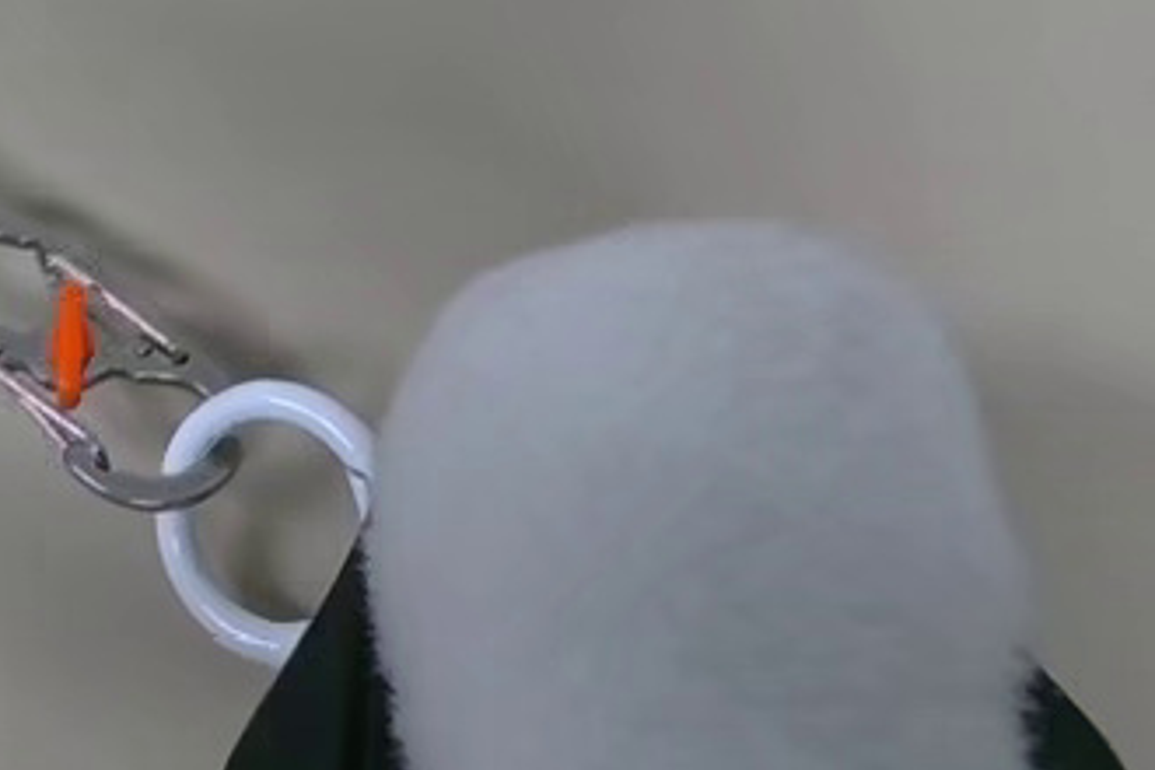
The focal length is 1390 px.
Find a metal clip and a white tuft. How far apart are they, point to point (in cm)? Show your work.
Metal clip: pixel (138, 355), depth ≈ 12.6 cm
White tuft: pixel (698, 586), depth ≈ 6.4 cm
Gap in the image plane ≈ 4.2 cm
Depth gap = 12.6 − 6.4 = 6.2 cm
Straight-line distance = √(gap in the image plane² + depth gap²) = √(4.2² + 6.2²) = 7.5 cm
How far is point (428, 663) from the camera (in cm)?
6.9
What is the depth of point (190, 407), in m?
0.121
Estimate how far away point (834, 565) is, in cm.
6.5
